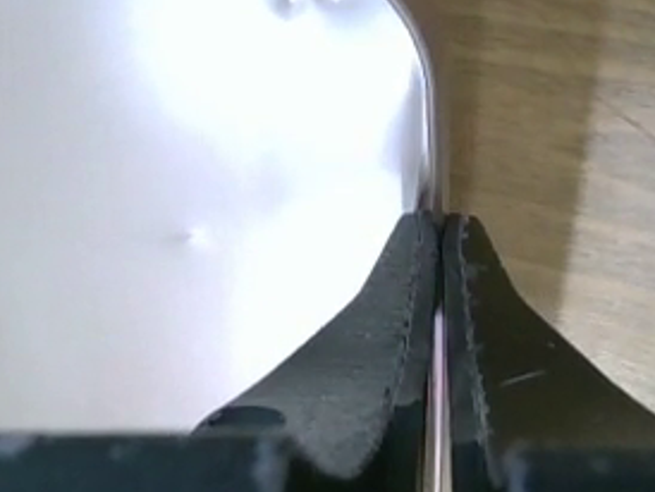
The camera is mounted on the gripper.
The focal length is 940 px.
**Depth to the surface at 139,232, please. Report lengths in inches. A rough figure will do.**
roughly 7 inches

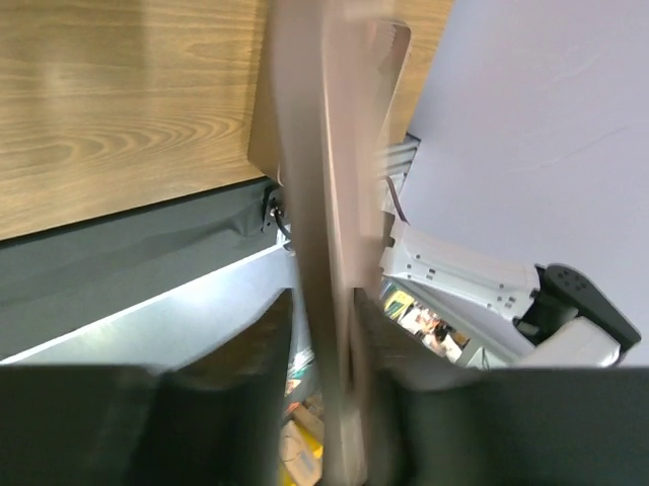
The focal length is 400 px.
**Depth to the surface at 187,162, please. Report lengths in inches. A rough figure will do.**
roughly 16 inches

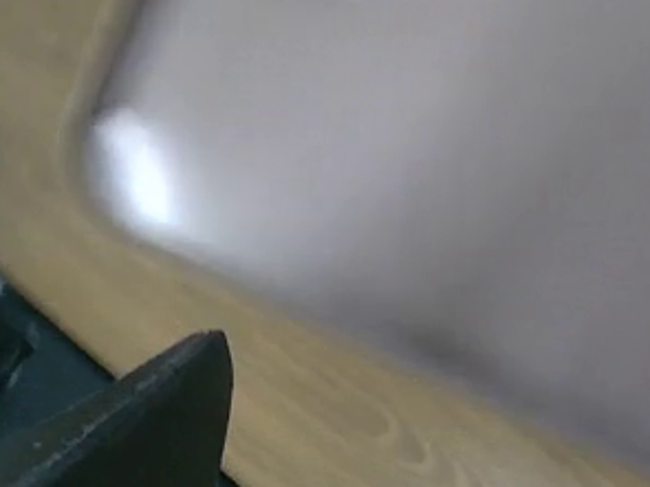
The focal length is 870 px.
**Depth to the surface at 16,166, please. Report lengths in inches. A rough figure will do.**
roughly 24 inches

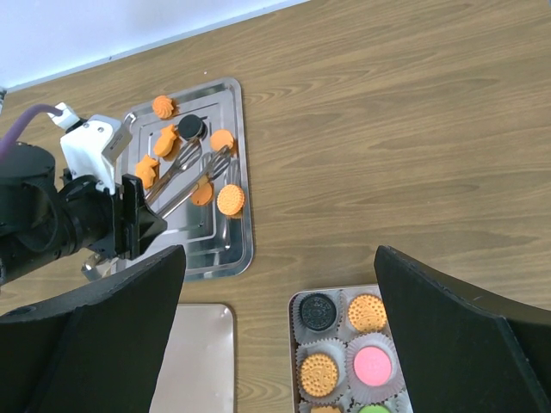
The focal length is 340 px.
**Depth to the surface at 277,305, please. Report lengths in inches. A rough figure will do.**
roughly 19 inches

